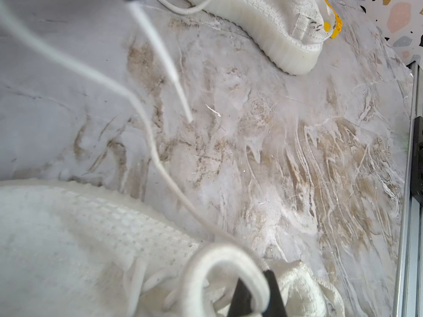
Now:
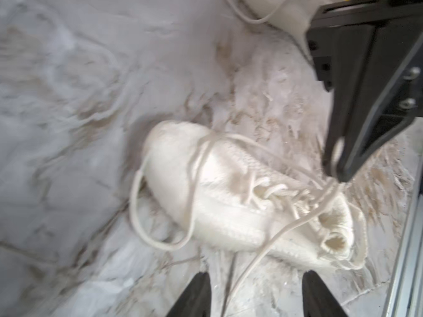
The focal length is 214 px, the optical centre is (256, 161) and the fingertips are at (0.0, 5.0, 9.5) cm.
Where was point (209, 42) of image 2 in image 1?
[117, 45]
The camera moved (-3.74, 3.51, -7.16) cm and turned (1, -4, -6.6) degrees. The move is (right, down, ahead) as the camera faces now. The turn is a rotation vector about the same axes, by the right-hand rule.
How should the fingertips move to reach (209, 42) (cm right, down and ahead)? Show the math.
In image 1: (117, 45)
Lens distortion: small
Without the rotation = (117, 45) rotated by (-1, 4, 6.6) degrees = (152, 41)
Parallax in x = 152 - 209 = -57 px
Pixels from centre = 152 - 256 = -104 px
Depth = (focal length * move right - pixels from centre * move ahead) / parallax = (214 * (-3.74) - (-104) * (-7.16)) / (-57) = (-800.36 - 744.64) / (-57) = -1545 / (-57) = 27.1 cm
Right of the camera ≈ -6.0 cm
Down from the camera ≈ -14.2 cm
Offset = (right, down, depth) - fingertips = (-6.0, -14.2, 27.1) - (0.0, 5.0, 9.5) = (-6.0, -19.2, 17.6) cm
Would the fingertips close on that exact spot? no
